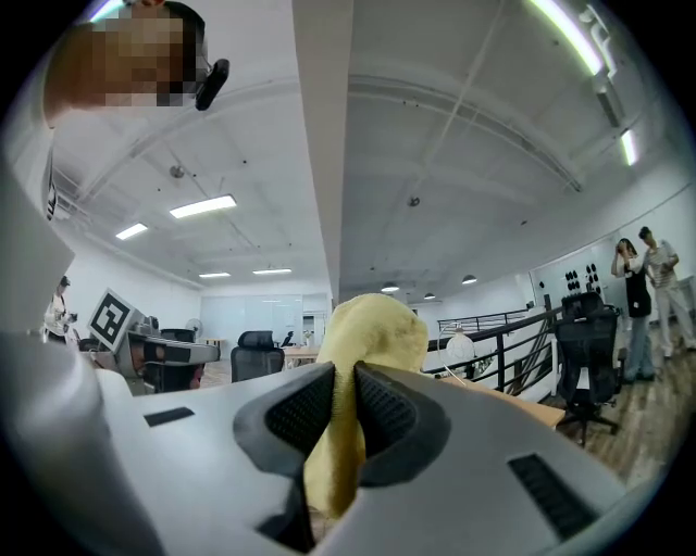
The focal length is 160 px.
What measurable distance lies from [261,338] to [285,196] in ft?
8.959

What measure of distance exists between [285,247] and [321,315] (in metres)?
2.534

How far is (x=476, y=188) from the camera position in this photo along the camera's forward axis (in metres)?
2.546

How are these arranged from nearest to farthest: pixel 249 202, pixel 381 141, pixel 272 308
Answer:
pixel 381 141
pixel 249 202
pixel 272 308

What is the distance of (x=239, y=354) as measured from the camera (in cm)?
122.5

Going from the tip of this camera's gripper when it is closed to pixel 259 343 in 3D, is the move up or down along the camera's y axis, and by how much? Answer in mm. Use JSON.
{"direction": "down", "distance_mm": 491}

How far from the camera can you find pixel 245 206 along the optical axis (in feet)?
9.889

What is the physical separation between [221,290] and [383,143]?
675.4 cm

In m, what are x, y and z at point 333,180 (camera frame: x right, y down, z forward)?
(-0.099, -0.694, 1.032)

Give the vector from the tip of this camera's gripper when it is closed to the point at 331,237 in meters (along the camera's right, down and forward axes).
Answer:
(-0.176, -0.539, 1.678)

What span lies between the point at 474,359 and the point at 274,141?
346.2 centimetres

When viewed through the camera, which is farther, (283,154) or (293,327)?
(293,327)

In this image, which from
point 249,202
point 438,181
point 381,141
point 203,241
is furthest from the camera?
point 203,241

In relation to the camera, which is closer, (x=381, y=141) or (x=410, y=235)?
(x=381, y=141)

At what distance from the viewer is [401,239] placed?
4.553 metres

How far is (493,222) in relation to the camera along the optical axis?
11.637ft

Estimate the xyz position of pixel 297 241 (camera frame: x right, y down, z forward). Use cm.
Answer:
(-146.5, -115.2, 462.1)

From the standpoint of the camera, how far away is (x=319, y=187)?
42.51 inches

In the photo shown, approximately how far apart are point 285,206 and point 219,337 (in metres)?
5.116

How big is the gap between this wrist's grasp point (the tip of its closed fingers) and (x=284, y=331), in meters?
5.671

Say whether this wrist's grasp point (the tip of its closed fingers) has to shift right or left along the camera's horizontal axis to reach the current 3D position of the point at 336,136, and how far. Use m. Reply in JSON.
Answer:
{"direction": "left", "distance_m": 0.052}

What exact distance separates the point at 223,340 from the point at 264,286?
2472mm

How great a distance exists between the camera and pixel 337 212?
138.6cm

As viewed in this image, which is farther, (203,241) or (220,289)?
(220,289)

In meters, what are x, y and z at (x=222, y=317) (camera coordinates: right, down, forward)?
(-4.541, 1.333, 5.061)

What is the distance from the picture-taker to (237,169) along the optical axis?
2.117m

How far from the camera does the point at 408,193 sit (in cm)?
290.5
